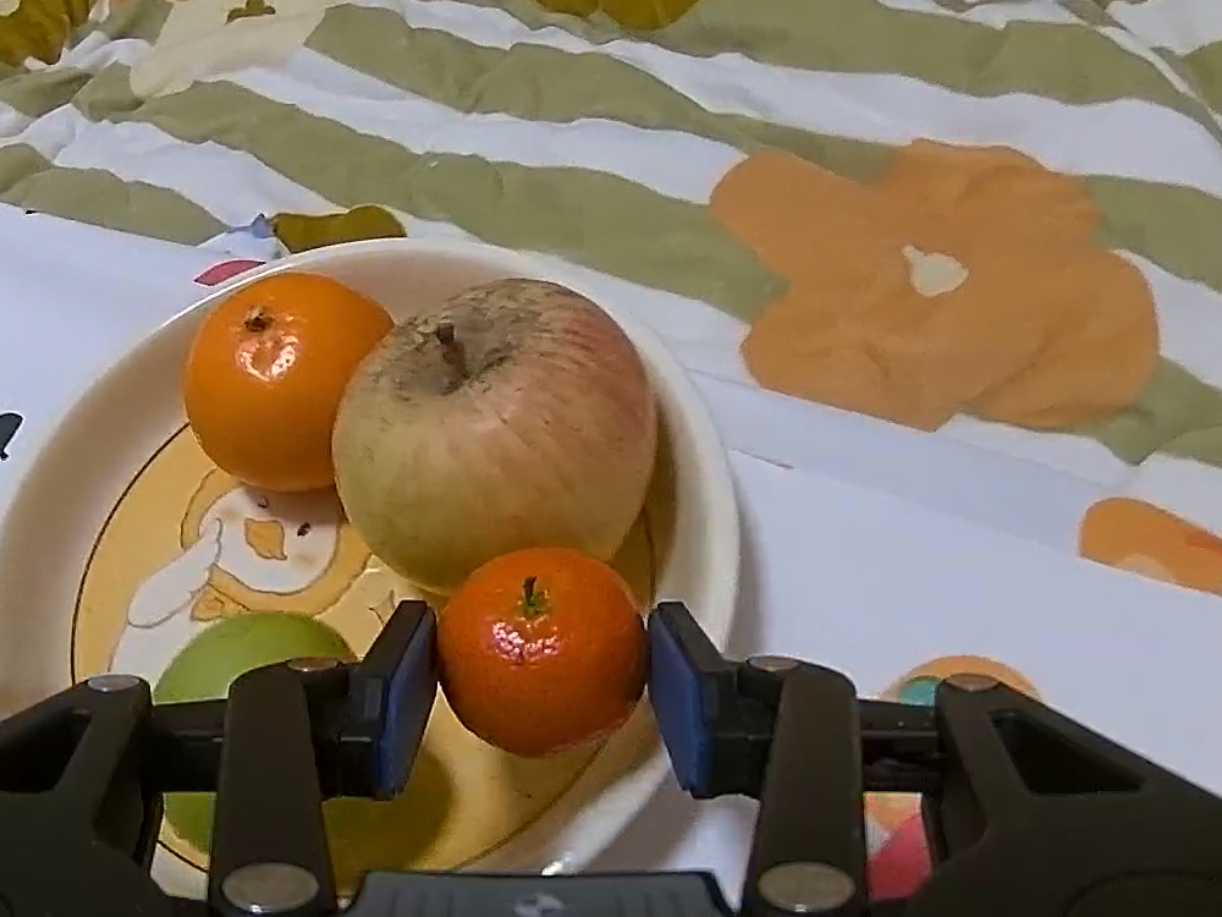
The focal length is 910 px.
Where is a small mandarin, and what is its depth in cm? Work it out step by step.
Location: (543, 649)
Endpoints: (509, 553), (574, 746)
Size in the image = √((574 − 509)² + (746 − 553)²) = 204 px
Physical size ≈ 3.1 cm
Depth = focal length × physical size ÷ size in the image = 910 × 3.1 ÷ 204 = 13.8 cm
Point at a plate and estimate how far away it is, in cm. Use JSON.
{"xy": [31, 511], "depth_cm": 23.1}
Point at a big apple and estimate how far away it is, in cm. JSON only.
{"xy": [497, 438], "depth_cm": 17.4}
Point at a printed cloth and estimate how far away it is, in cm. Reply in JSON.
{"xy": [1069, 633], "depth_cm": 19.1}
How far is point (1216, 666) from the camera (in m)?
0.174
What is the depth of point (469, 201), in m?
0.617
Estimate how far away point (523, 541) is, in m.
0.177
